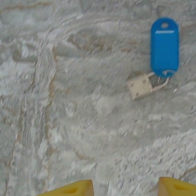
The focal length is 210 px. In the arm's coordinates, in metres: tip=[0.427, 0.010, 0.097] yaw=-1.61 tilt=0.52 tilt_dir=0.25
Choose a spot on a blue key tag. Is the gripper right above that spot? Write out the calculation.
Blue key tag: at (165, 46)
Where the gripper would land: (140, 157)
Gap right in the image ≈ 0.022 m
Gap up in the image ≈ 0.089 m
Image right, in the arm's axes = (cos(yaw), sin(yaw)) = (cos(-1.61), sin(-1.61)) = (-0.039, -0.999)
Image up, in the arm's axes = (-sin(yaw), cos(yaw)) = (0.999, -0.039)
Move = gap right × image right + gap up × image up = 0.022 × (-0.039, -0.999) + 0.089 × (0.999, -0.039) = (0.088, -0.025) m
Target = tip + move = (0.427, 0.010) + (0.088, -0.025) = (0.515, -0.015) m
Distance to move = √(0.088² + (-0.025)²) = 0.091 m
Lined up (within 0.02 m)? 0.091 ≥ 0.02, so no
